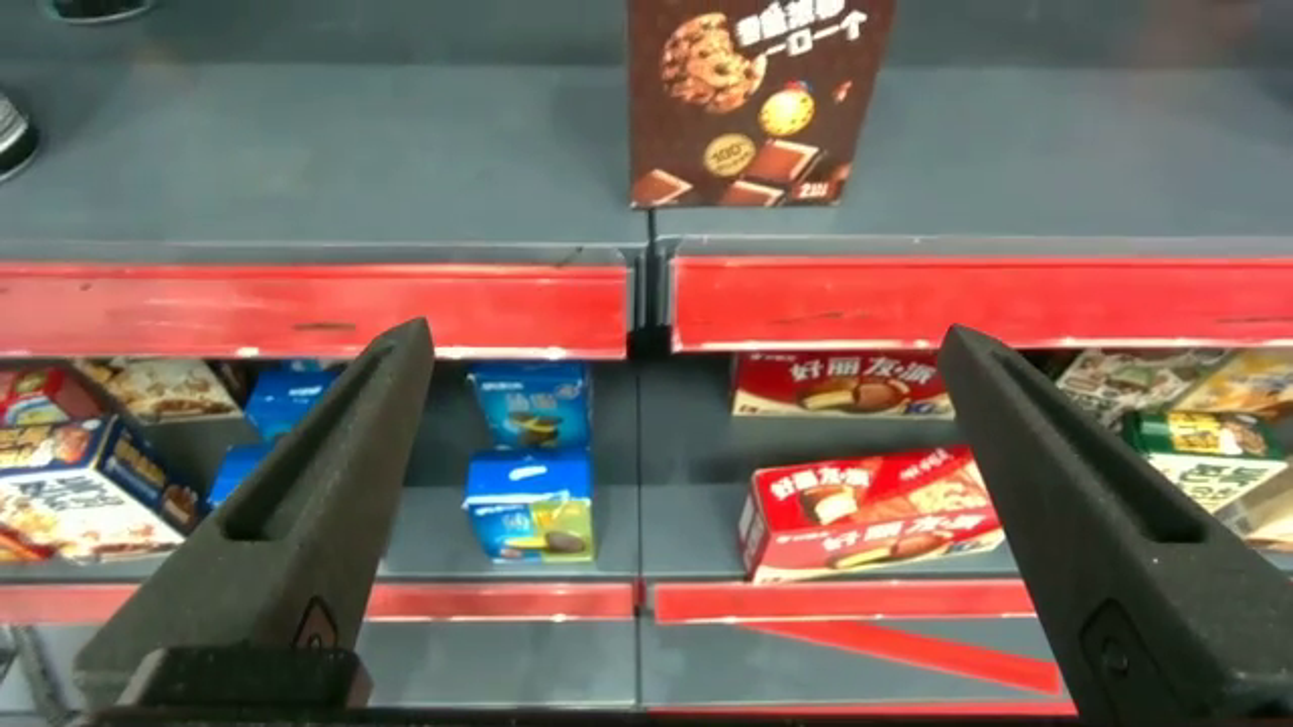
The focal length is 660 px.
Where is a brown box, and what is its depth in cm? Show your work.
Pixel: (752, 69)
Endpoints: (631, 104), (867, 104)
Apparent size = 867 - 631 = 236 px
Physical size ≈ 9.5 cm
Depth = focal length * physical size / apparent size = 660 * 9.5 / 236 = 26.6 cm
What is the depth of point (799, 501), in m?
0.539
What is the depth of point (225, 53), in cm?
35.8
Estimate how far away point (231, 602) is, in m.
0.069
